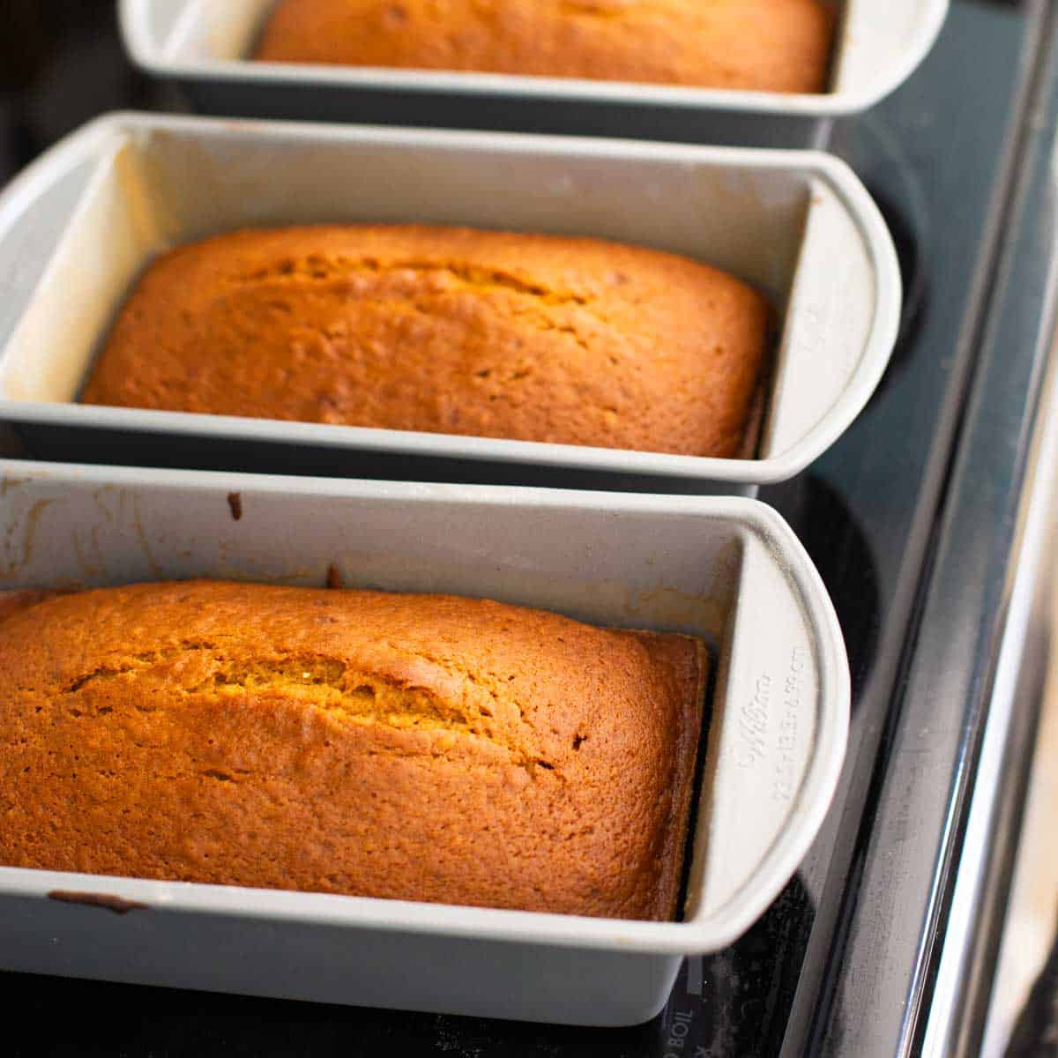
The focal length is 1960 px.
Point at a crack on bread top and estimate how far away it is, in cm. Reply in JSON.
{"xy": [327, 692], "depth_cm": 53.5}
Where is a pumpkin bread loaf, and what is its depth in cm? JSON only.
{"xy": [446, 337], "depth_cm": 62.5}
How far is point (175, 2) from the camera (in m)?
0.711
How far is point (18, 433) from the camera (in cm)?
59.3
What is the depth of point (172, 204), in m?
0.689
